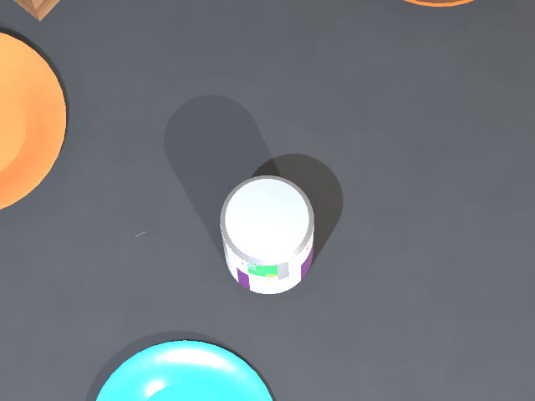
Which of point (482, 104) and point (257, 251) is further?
point (482, 104)

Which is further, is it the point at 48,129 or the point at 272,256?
the point at 48,129

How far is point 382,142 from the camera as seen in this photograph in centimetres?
151.0

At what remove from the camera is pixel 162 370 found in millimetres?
1449

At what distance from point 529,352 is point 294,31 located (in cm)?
34.6

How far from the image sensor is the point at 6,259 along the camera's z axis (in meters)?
1.487

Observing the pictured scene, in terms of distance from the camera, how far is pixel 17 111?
4.982ft

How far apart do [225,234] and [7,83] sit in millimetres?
274

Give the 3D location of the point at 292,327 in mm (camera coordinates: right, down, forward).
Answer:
(21, 106, 1468)

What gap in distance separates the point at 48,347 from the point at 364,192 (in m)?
0.297

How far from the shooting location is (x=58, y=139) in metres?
1.492

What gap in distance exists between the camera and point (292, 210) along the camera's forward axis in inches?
54.36

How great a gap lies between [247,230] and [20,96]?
0.887 ft

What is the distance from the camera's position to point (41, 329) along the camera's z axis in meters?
1.470

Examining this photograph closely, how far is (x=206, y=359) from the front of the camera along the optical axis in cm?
144.9

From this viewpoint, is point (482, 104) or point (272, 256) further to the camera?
point (482, 104)

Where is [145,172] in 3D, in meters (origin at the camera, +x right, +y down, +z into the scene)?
(-0.104, -0.024, 1.506)

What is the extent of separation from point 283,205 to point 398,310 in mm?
158

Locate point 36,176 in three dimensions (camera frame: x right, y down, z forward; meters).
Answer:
(-0.196, -0.020, 1.485)

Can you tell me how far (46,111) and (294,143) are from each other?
0.215 metres

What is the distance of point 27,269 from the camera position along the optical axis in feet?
4.870
